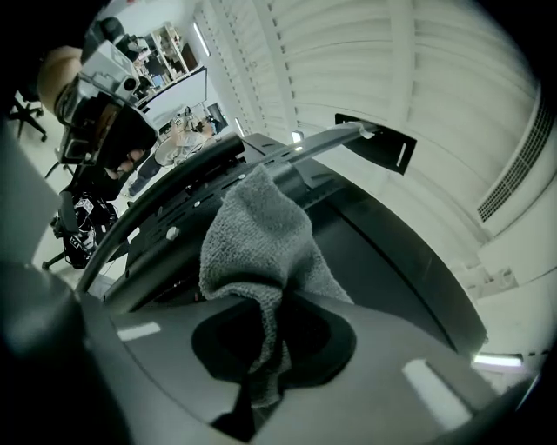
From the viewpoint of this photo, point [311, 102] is 147 centimeters away.
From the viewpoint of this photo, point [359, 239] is 20 centimeters away.
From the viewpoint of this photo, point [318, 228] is 23 centimeters away.
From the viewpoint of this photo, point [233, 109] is 348 centimeters away.
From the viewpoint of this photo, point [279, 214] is 11 centimeters away.
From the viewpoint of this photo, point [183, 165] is 22 centimeters away.
